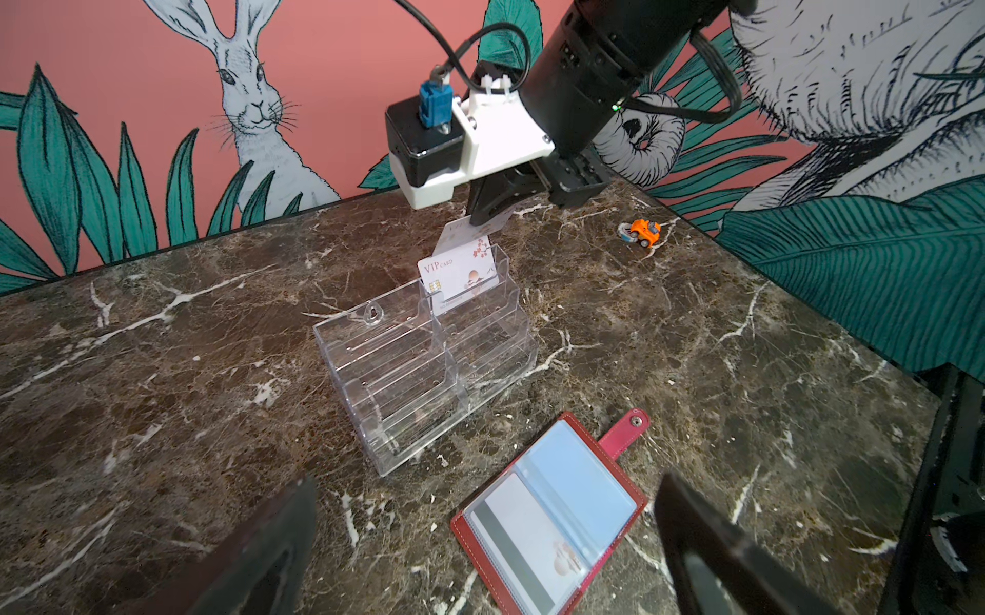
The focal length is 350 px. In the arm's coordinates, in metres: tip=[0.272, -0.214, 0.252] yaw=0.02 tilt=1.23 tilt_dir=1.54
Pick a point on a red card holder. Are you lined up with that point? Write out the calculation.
Red card holder: at (631, 426)
Going straight down, the gripper lands at: (442, 594)
Gap right in the image ≈ 0.181 m
Gap up in the image ≈ 0.123 m
Image right, in the arm's axes = (cos(yaw), sin(yaw)) = (cos(0.02), sin(0.02)) = (1.000, 0.020)
Image up, in the arm's axes = (-sin(yaw), cos(yaw)) = (-0.020, 1.000)
Move = gap right * image right + gap up * image up = 0.181 * (1.000, 0.020) + 0.123 * (-0.020, 1.000) = (0.179, 0.127) m
Goal = tip + move = (0.272, -0.214) + (0.179, 0.127) = (0.451, -0.087) m
Length of the move = sqrt(0.179^2 + 0.127^2) = 0.219 m
Lined up (within 0.02 m)? 0.219 >= 0.02, so no
